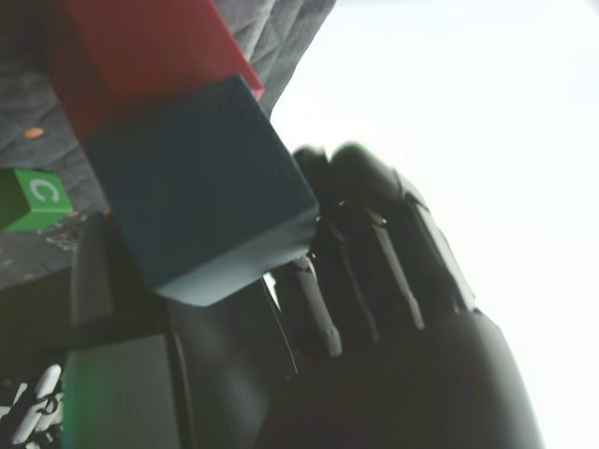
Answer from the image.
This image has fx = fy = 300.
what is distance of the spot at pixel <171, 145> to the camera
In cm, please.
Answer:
9.9 centimetres.
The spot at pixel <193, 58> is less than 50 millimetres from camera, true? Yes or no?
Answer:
No.
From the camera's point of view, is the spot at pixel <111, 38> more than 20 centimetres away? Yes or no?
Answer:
No.
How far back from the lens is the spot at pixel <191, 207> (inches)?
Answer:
Its depth is about 3.7 inches.
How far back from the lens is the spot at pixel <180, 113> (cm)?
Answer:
Close to 10.1 centimetres.
